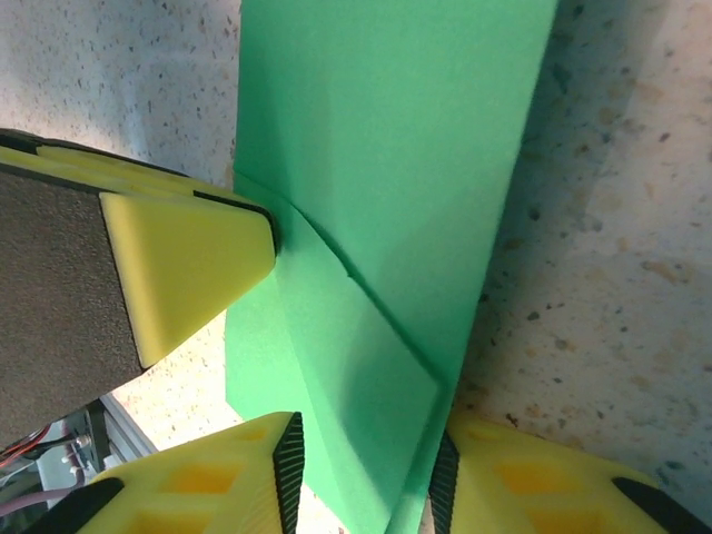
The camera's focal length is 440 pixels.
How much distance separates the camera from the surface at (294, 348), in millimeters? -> 126 mm.
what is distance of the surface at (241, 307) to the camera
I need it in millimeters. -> 144 mm.
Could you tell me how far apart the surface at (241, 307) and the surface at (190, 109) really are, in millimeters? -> 66 mm.
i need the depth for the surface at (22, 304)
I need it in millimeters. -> 77 mm.
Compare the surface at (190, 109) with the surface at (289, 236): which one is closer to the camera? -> The surface at (289, 236).
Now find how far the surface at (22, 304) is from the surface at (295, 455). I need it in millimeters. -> 57 mm.
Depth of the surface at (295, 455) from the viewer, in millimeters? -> 85 mm.
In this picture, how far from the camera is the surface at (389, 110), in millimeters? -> 82 mm.
